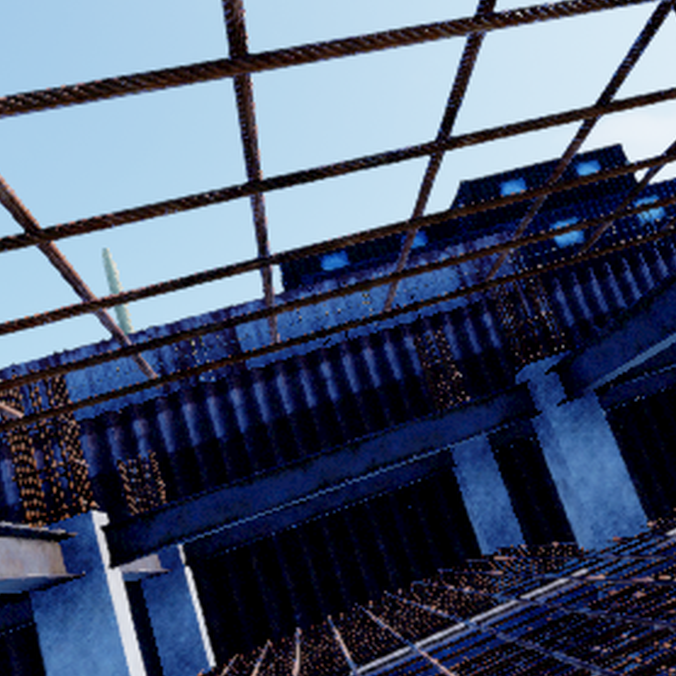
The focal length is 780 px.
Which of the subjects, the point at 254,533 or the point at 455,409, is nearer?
the point at 455,409

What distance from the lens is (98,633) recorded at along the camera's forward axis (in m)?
7.45

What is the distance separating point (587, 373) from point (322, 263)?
19.6 metres

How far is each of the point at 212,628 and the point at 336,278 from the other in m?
9.00

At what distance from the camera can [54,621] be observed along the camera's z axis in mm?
7478

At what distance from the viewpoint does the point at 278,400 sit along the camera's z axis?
58.7 feet

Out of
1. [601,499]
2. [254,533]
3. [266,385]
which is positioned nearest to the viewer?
[601,499]

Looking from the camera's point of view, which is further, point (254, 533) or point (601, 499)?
point (254, 533)

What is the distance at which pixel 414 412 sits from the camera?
58.7ft

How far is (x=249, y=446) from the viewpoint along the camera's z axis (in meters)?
17.5

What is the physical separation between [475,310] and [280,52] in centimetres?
1764

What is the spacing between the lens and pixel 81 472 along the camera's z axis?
8.16m

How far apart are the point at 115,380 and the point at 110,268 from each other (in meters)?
13.9

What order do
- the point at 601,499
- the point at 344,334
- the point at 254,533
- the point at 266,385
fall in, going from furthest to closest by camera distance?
the point at 344,334
the point at 266,385
the point at 254,533
the point at 601,499

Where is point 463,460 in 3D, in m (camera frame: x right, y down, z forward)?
(2.16, 2.01, 12.91)

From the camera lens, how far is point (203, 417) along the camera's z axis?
17.8 meters

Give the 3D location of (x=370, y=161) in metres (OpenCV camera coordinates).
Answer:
(0.09, -0.41, 1.79)

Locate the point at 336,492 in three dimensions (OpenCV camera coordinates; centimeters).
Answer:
(10, 246, 1301)

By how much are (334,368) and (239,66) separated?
1690cm

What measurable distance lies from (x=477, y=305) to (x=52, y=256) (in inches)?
677

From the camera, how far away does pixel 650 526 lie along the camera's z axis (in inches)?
295

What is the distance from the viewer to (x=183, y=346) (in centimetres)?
2063

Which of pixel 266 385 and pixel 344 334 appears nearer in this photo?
pixel 266 385
